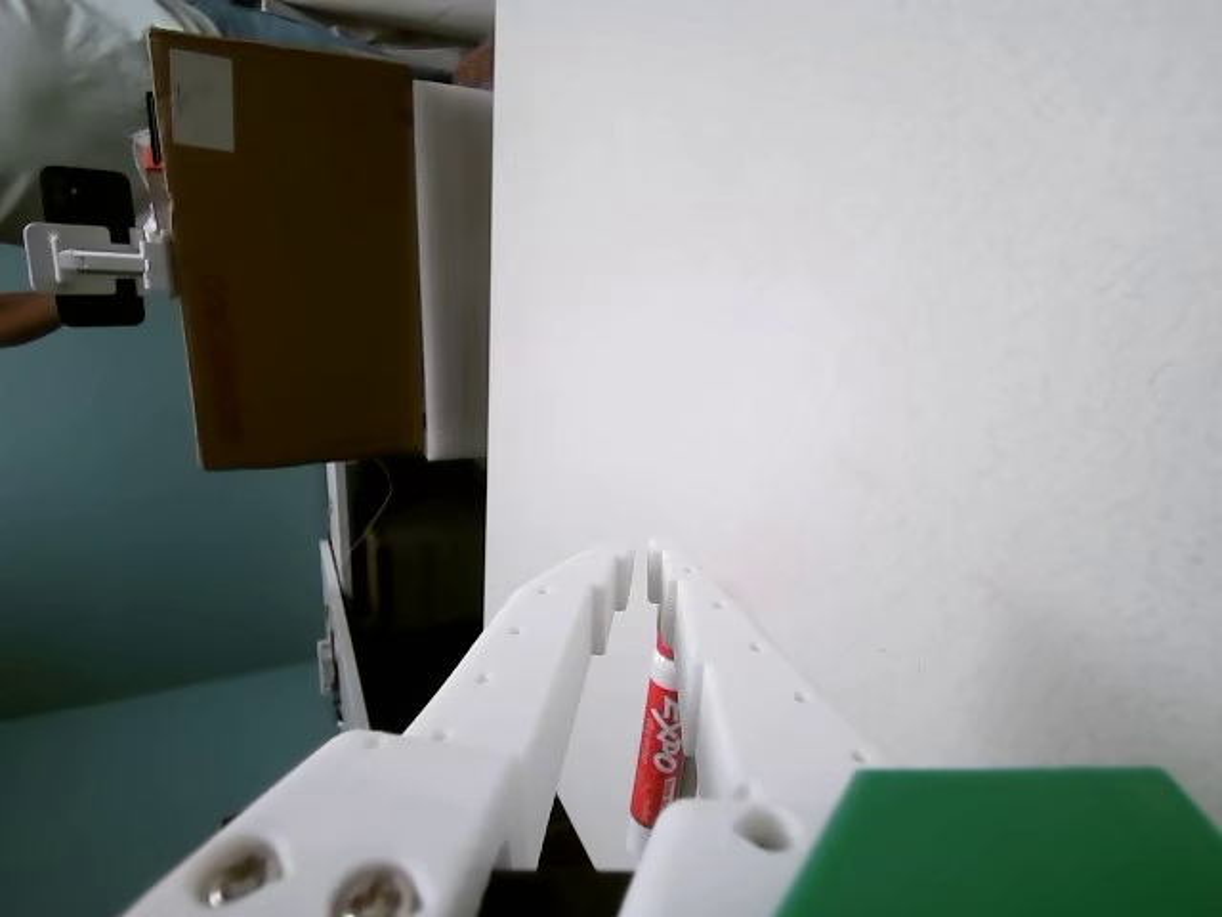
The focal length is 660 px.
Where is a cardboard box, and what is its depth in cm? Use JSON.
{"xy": [287, 142], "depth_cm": 73.2}
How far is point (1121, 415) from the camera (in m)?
0.111
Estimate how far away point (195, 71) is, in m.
0.674
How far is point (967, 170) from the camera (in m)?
0.134
